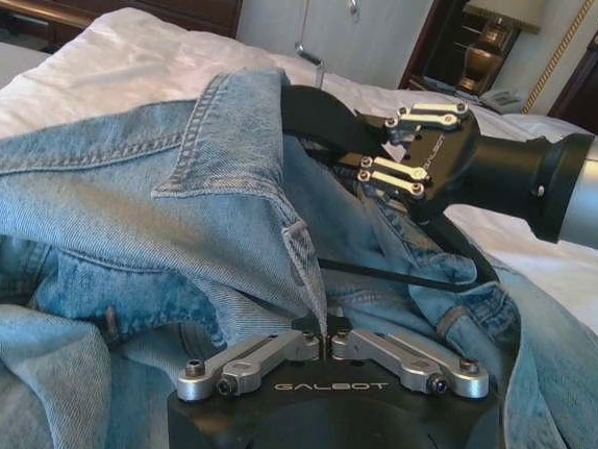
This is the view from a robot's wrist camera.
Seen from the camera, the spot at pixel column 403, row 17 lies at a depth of 3.48 m.
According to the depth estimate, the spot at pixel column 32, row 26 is 2.72 m from the camera.
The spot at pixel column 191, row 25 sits 2.72 m from the camera.
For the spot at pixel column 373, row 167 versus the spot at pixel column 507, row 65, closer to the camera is the spot at pixel column 373, row 167.
